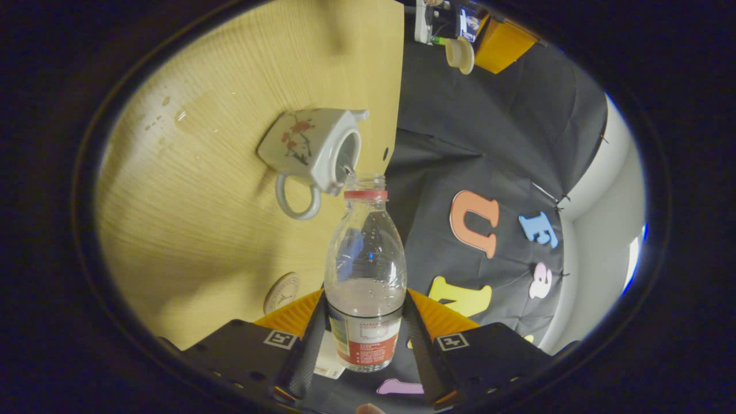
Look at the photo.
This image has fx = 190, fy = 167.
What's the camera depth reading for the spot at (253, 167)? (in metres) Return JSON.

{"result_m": 0.118}

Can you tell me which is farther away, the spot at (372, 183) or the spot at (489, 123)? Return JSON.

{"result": "spot at (489, 123)"}

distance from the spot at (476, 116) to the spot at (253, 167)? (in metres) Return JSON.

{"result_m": 0.973}

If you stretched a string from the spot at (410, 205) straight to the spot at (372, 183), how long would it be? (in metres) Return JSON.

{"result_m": 0.650}

